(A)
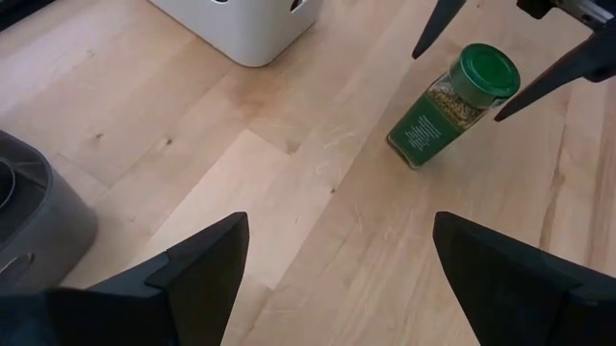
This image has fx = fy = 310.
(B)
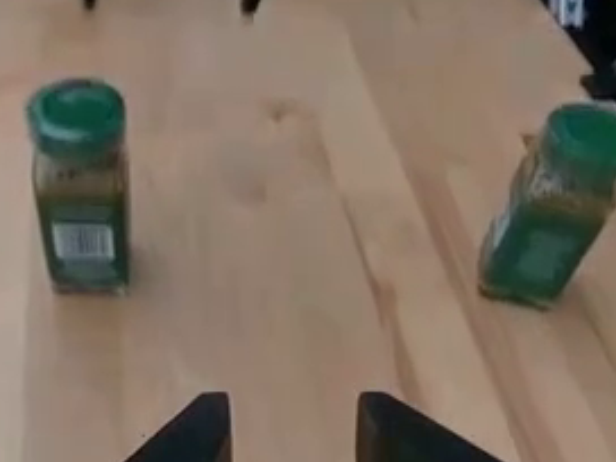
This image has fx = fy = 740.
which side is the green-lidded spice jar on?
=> Left.
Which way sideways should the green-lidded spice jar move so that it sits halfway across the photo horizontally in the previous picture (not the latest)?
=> Left.
